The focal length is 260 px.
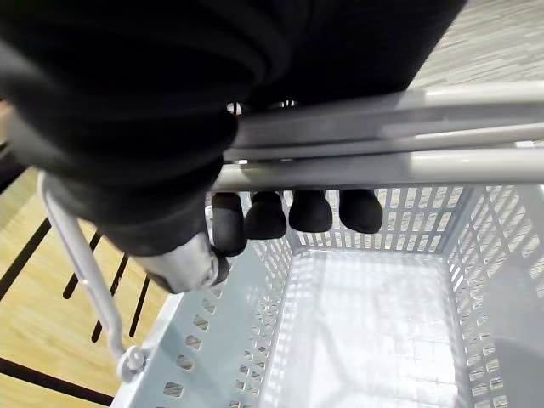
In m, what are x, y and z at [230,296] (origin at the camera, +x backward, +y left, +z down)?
(-0.251, 0.034, 0.081)

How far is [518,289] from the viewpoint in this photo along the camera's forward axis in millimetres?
185

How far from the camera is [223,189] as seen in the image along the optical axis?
10.8cm

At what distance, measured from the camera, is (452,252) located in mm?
304

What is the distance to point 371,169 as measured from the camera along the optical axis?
0.09m

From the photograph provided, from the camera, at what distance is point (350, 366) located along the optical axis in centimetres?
29.1

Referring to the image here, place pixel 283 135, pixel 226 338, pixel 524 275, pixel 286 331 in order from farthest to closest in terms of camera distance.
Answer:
pixel 286 331 > pixel 226 338 > pixel 524 275 > pixel 283 135

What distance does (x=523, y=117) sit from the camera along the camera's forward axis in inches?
2.75

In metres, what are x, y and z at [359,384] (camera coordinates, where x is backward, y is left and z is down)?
(-0.279, -0.102, 0.186)

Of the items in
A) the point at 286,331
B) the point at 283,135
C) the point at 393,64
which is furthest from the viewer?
the point at 286,331

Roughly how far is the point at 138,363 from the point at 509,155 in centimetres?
20.2

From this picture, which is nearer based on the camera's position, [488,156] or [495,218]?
[488,156]

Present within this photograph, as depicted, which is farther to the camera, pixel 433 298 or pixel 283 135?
pixel 433 298

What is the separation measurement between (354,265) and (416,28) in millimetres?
336

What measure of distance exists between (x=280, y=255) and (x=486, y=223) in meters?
0.23

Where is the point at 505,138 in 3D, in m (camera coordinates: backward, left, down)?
(-0.075, -0.070, -0.022)

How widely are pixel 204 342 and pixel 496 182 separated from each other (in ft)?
0.70

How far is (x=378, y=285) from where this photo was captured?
334mm

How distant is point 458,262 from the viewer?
0.29 m

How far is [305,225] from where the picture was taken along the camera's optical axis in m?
0.12

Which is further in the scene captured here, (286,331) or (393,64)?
(286,331)

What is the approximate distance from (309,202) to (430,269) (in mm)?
289

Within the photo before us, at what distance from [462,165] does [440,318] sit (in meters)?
0.29
